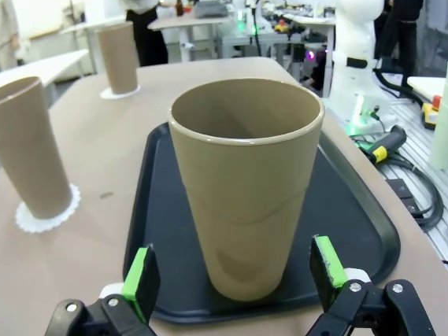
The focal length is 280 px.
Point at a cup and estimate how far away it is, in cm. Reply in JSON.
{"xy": [236, 116], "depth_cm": 19.6}
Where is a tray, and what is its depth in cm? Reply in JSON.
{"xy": [341, 209], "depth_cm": 30.0}
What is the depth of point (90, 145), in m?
0.444
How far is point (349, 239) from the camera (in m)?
0.265
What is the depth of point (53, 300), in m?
0.216
